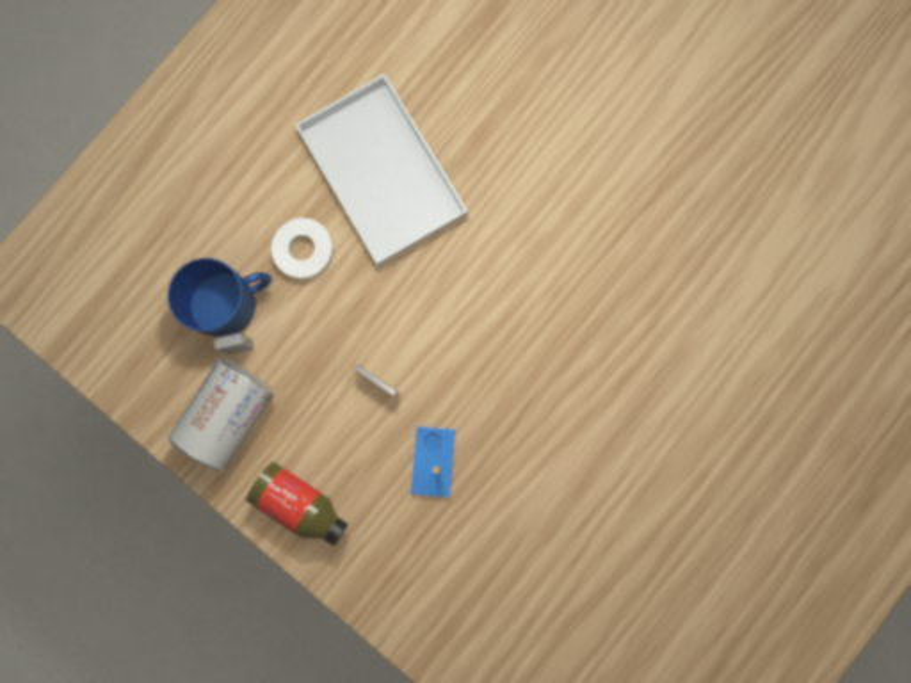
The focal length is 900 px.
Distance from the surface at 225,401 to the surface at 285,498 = 12.6 cm
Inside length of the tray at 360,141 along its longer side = 19.2 cm
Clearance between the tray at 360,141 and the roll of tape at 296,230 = 3.1 cm
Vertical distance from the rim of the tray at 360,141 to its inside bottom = 2.3 cm
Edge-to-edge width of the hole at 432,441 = 2.2 cm
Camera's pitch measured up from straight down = 8°
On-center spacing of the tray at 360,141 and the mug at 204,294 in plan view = 24.8 cm
